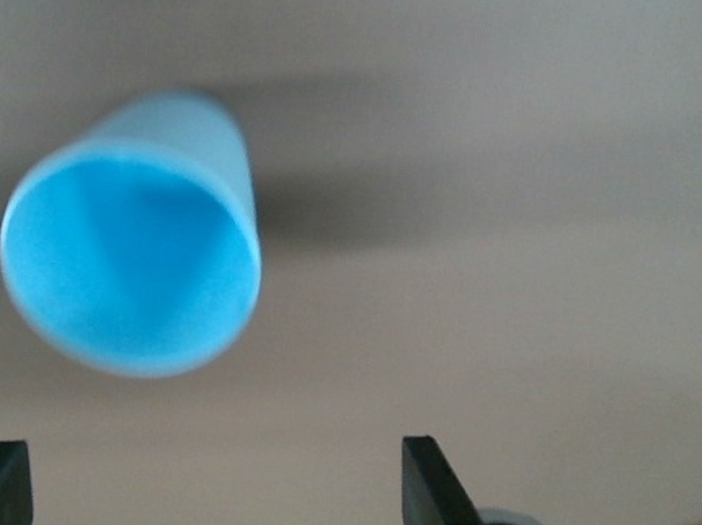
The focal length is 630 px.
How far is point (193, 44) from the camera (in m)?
0.23
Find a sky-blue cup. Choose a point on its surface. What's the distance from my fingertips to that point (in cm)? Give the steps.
Where the fingertips would meet: pixel (218, 445), depth ~ 16.4 cm
Sky-blue cup: pixel (131, 245), depth ~ 24.4 cm
Ahead = object depth - fingertip depth = 24.4 - 16.4 = 8.0 cm
Right of the fingertips ~ -3.9 cm
Down from the fingertips ~ -4.8 cm
Distance = sqrt(ahead**2 + right**2 + down**2) = sqrt(8.0**2 + (-3.9)**2 + (-4.8)**2) = 10.1 cm
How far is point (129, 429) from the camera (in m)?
0.33
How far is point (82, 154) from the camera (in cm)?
17.7
